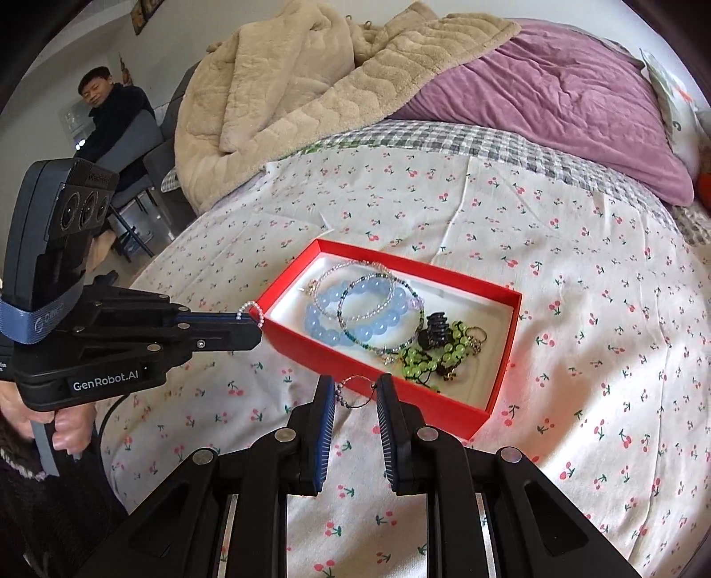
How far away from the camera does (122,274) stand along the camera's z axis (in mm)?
1258

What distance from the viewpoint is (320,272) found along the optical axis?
234 mm

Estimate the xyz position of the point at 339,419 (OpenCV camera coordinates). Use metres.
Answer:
(-0.013, 0.078, 0.192)

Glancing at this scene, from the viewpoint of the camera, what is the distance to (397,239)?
0.991 ft

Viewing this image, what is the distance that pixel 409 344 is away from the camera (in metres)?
0.181

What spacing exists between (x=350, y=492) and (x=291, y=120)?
2.297 feet

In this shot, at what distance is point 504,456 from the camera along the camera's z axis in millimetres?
64

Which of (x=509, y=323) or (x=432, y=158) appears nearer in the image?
(x=509, y=323)

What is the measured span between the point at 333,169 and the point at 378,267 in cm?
29.2

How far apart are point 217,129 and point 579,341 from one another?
94.9cm

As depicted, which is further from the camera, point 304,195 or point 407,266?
point 304,195

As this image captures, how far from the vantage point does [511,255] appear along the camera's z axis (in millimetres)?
246

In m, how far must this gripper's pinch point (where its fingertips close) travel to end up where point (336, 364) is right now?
0.050

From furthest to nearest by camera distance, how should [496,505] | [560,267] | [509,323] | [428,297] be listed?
[560,267]
[428,297]
[509,323]
[496,505]

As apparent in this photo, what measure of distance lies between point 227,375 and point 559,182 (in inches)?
18.45

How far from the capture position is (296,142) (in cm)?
49.1

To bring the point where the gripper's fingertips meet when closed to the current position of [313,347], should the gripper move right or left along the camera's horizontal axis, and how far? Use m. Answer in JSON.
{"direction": "left", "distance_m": 0.029}

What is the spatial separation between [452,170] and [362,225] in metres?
0.160

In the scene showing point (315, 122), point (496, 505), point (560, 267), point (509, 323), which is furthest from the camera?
point (315, 122)

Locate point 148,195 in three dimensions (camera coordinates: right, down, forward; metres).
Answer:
(-2.017, -1.138, 1.906)

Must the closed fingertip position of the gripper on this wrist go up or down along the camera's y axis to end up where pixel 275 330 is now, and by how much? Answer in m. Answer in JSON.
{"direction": "up", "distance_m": 0.024}

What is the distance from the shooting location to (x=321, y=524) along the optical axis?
141mm

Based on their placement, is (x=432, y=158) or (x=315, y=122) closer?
(x=432, y=158)

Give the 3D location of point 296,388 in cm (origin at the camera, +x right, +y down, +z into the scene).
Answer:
(-4.9, 6.2, 21.4)

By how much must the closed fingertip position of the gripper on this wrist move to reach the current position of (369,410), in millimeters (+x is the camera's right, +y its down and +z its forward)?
(8, 34, 62)

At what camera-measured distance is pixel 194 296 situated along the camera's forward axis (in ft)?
1.028

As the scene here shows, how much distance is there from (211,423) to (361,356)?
0.472 ft
